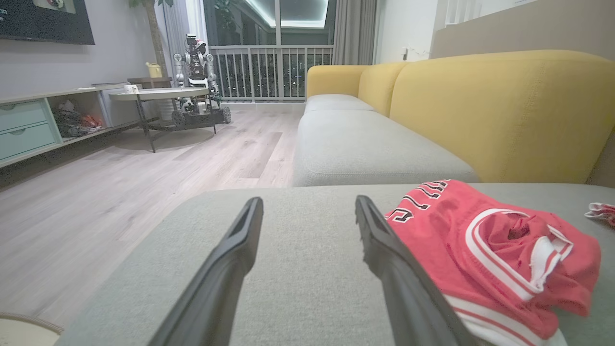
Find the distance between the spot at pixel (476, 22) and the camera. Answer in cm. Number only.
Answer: 122.2
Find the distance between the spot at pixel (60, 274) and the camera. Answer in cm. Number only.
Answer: 76.8
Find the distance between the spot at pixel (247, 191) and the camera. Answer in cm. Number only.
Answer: 51.0
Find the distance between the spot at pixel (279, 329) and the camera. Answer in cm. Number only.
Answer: 22.6
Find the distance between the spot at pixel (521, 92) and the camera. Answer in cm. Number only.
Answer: 61.4
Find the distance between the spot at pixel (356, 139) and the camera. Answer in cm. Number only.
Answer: 88.0
